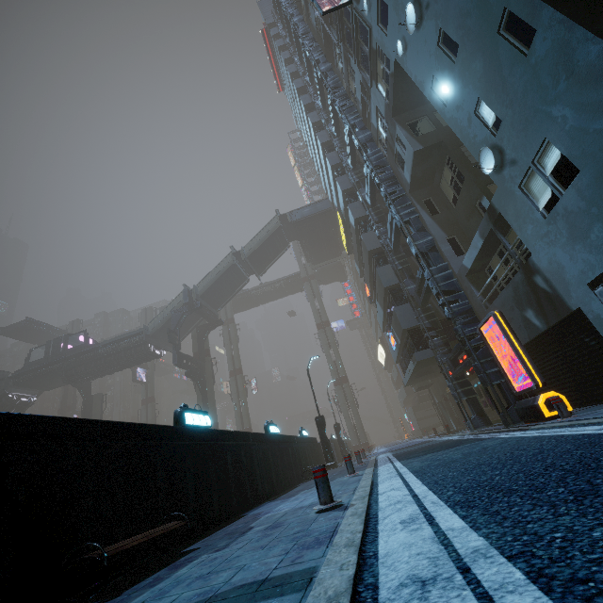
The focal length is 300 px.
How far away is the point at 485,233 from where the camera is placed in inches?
461

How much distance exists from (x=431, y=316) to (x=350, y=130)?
12.2 meters

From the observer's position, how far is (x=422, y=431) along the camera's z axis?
37.7 metres

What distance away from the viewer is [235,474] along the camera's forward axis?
301 inches

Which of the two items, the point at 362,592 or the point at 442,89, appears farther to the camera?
the point at 442,89

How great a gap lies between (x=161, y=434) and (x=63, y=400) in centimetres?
6145

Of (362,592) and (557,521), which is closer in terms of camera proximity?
(362,592)

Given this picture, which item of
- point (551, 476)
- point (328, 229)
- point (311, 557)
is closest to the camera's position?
point (311, 557)

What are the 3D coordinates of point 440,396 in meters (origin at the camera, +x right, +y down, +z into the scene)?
(12.35, 8.42, 26.80)

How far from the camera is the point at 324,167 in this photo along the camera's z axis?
28.7 meters

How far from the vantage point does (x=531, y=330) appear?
35.8ft

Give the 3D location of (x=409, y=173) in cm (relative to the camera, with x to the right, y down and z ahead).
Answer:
(613, -725, 1712)

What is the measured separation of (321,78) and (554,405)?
23.6 meters

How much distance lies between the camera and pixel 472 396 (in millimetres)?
14742

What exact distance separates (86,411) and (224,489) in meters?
41.2

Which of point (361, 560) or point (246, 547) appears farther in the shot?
point (246, 547)

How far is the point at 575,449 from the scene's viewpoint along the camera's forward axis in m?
3.85

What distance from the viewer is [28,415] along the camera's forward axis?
3602 mm

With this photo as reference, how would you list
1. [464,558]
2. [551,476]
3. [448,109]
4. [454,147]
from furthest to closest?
1. [454,147]
2. [448,109]
3. [551,476]
4. [464,558]

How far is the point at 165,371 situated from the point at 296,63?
70.6 m

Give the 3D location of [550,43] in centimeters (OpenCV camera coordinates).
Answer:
(562, -581, 680)

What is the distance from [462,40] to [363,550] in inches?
522

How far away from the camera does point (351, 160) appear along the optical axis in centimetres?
2183
